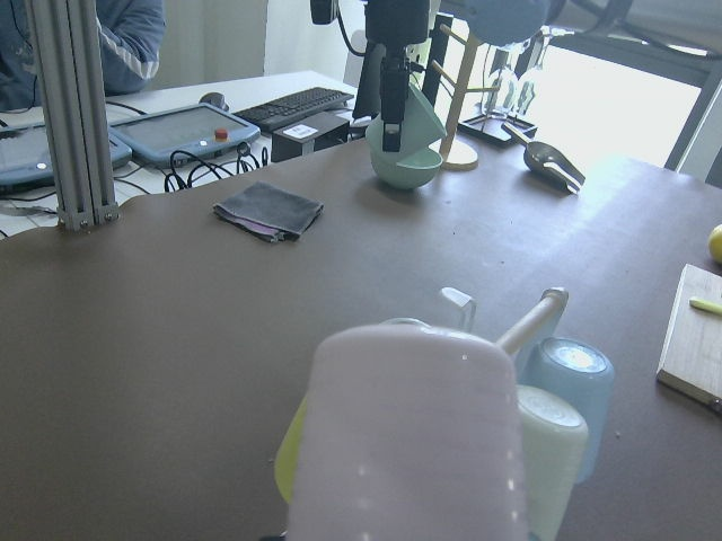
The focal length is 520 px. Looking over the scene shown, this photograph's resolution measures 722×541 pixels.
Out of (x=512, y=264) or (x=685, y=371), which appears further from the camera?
(x=512, y=264)

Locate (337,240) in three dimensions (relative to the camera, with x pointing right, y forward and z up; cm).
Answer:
(-3.5, 77.1, 4.9)

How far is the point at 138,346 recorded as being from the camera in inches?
20.98

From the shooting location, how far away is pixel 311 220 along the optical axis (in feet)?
2.61

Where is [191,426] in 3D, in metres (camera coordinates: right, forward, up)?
(-0.151, 0.465, -0.136)

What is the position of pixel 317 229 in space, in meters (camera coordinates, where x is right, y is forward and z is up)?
(-0.066, 0.789, 0.067)

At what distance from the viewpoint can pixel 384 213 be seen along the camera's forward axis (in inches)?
34.08

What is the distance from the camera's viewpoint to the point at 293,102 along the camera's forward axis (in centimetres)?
146.6

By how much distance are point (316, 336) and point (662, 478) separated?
1.223 feet

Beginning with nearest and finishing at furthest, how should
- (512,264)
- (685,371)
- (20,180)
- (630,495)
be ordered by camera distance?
(630,495) < (685,371) < (512,264) < (20,180)

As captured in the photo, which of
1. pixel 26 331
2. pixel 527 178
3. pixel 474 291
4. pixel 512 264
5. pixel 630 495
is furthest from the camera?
pixel 527 178

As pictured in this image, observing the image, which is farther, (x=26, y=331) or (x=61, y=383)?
(x=26, y=331)

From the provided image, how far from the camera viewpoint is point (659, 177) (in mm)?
1248

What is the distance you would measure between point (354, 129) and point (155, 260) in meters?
0.76

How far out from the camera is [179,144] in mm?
1120

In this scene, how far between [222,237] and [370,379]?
2.125ft

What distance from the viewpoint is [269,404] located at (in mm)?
501

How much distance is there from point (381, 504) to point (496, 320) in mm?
593

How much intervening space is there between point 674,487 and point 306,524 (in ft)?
1.69

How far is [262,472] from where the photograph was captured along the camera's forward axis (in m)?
0.44

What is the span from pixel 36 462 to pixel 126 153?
0.78 meters

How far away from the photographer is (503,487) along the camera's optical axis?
0.10 metres

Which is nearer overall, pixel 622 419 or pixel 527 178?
pixel 622 419
